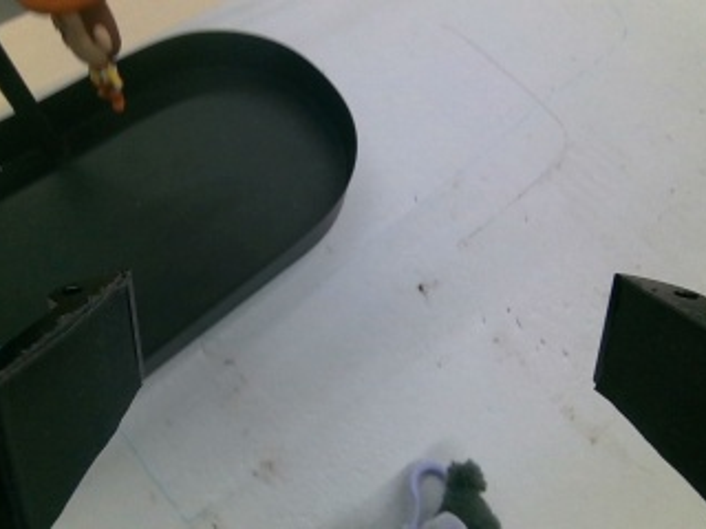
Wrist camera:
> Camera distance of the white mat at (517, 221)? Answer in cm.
About 30.6 centimetres from the camera.
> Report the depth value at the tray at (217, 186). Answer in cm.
I'd estimate 27.9 centimetres.
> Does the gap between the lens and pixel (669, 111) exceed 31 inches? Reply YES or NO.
NO
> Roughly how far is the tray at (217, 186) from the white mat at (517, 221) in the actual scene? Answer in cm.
I get 18.5 centimetres.
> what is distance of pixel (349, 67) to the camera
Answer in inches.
Its depth is about 13.0 inches.
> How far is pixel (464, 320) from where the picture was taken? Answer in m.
I'd say 0.275 metres.
